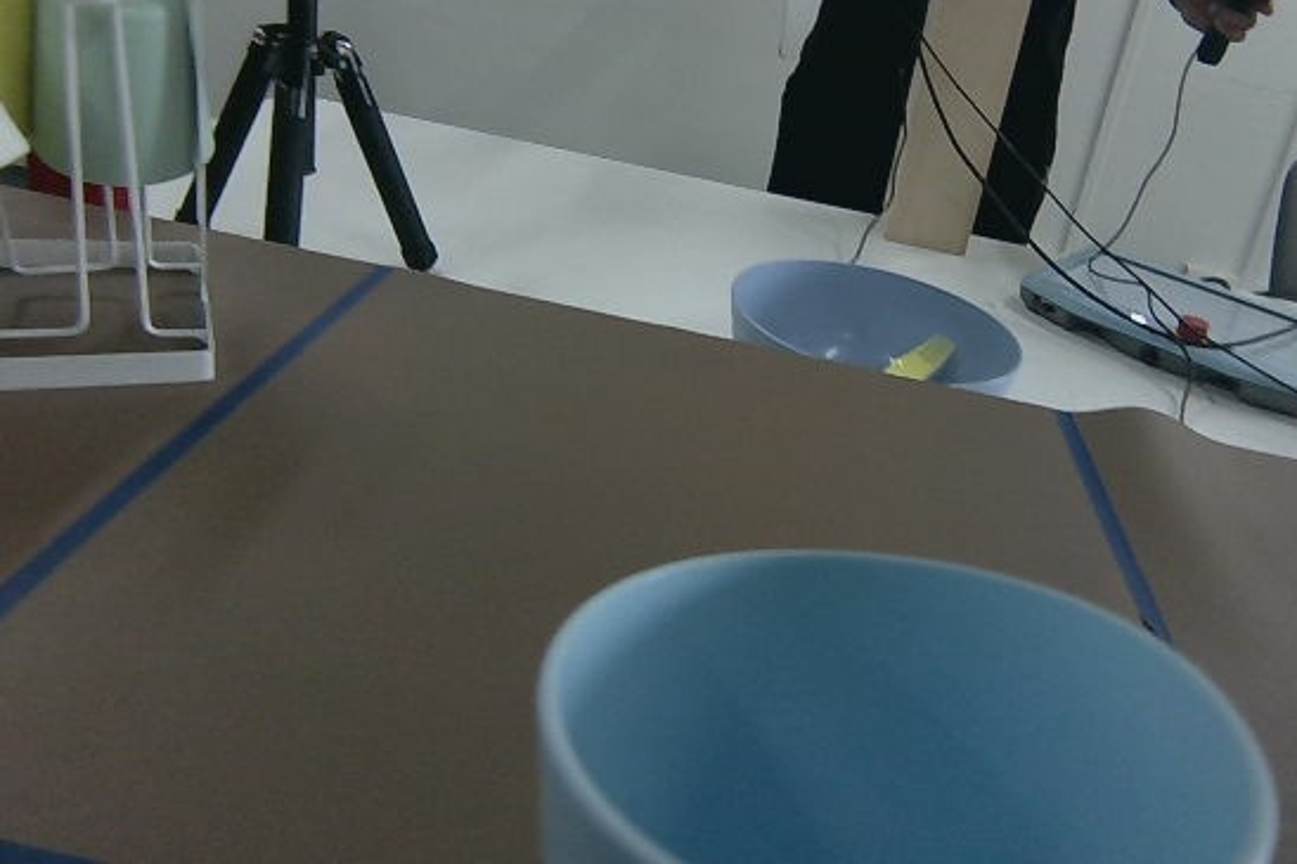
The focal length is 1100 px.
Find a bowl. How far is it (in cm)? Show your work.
Position in the image: (822, 308)
Edges: (732, 288), (1019, 350)
Apparent size = √((1019 - 732)² + (350 - 288)²) = 294 px
Real size ≈ 19.5 cm
Distance from the camera = focal length · real size / apparent size = 1100 · 19.5 / 294 = 73.0 cm
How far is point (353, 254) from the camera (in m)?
0.902
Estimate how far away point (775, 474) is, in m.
0.506
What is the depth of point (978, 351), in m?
0.765
